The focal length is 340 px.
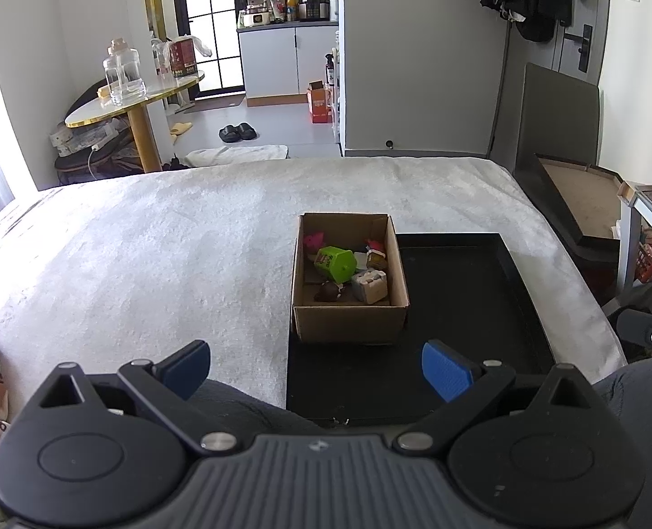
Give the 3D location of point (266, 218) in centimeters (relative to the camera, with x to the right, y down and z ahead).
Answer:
(-12.9, -10.0, 72.2)

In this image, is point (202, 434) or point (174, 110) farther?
point (174, 110)

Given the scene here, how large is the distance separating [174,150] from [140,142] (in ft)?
3.805

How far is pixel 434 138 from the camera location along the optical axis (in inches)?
70.54

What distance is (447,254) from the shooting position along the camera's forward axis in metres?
0.615

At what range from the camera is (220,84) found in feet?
9.631

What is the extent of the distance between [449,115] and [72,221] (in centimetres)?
185.4

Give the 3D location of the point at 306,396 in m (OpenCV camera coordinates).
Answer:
(-0.025, 0.176, 0.422)

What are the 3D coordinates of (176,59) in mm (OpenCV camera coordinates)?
(-536, -742, 960)

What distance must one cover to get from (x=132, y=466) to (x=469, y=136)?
210.0 cm

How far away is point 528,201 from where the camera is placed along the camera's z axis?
0.741 meters

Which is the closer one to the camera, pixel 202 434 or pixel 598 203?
pixel 202 434

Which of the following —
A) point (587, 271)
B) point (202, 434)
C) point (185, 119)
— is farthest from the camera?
point (185, 119)

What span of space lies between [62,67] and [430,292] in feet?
6.746

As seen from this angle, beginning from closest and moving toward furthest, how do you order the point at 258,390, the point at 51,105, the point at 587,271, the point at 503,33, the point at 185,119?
1. the point at 258,390
2. the point at 587,271
3. the point at 51,105
4. the point at 503,33
5. the point at 185,119

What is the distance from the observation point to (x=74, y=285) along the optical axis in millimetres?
577

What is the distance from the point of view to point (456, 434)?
0.062 m

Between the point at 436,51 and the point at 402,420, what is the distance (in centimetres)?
173.7

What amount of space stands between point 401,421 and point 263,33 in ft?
9.375

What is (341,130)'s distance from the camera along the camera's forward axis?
188.0 cm

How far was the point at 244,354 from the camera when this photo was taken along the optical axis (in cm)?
47.2

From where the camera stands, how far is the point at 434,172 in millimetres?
861

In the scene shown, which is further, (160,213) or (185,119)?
(185,119)
